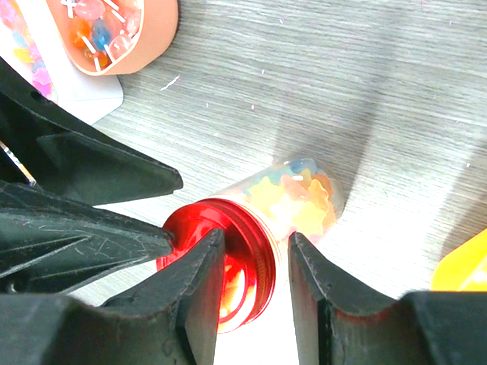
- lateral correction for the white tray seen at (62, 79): left 159 millimeters
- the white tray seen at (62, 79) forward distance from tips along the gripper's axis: 166 millimeters
